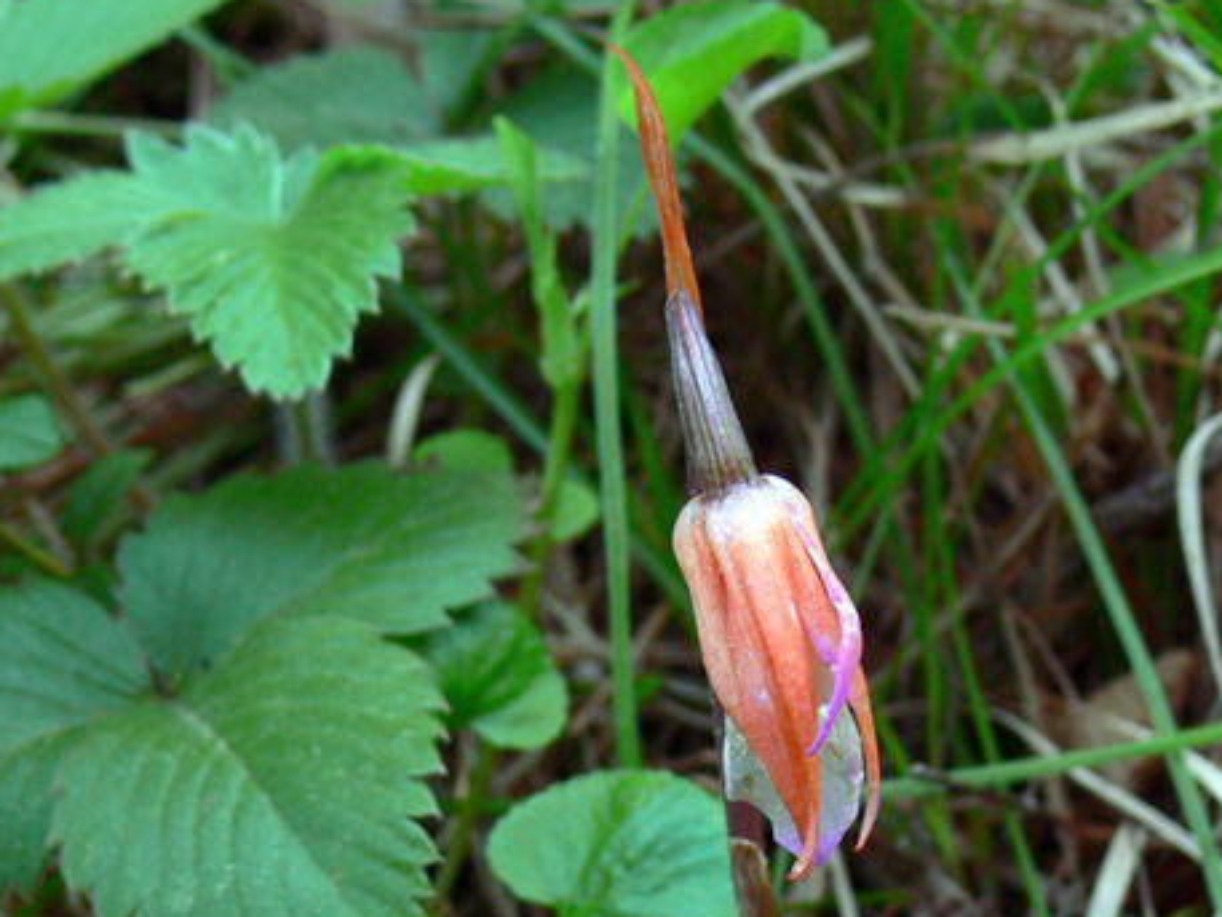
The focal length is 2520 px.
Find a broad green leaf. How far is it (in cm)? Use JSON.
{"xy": [316, 554], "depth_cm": 24.2}
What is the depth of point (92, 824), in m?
0.218
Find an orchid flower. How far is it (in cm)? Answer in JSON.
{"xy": [758, 584], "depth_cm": 16.5}
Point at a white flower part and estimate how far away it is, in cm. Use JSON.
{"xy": [832, 784], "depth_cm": 17.3}
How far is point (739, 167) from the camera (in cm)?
28.4
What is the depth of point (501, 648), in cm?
23.4
